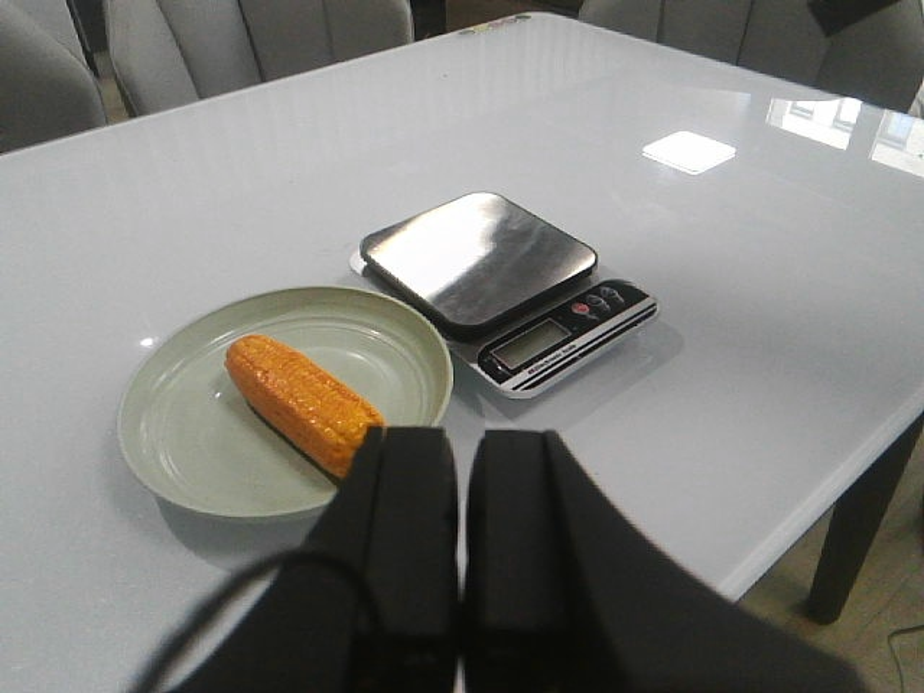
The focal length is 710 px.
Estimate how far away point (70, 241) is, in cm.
63.7
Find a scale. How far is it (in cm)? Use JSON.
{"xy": [514, 299], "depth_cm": 48.0}
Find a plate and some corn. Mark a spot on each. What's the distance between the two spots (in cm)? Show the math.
Plate: pixel (194, 441), depth: about 42.5 cm
Corn: pixel (325, 419), depth: about 38.5 cm
Offset across the image: about 8.8 cm
Depth offset = 42.5 - 38.5 = 4.0 cm
Total distance = sqrt(offset across the image^2 + depth offset^2) = sqrt(8.8^2 + 4.0^2) = 9.7 cm
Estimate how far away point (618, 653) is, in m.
0.062
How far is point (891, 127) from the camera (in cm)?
76.7
